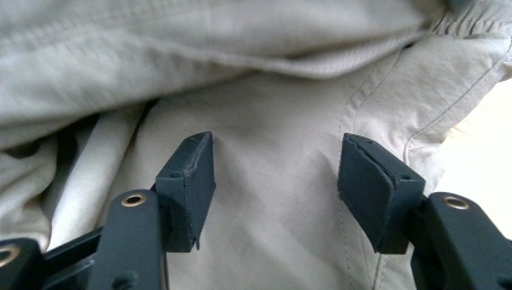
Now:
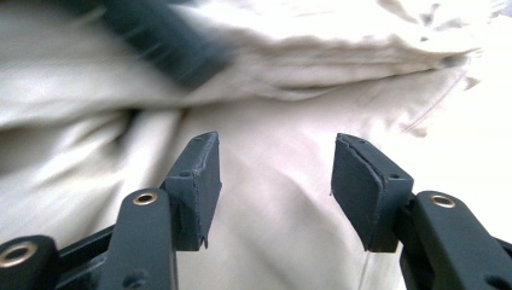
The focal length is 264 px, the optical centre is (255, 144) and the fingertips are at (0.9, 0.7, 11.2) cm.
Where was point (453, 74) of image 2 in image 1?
[482, 60]
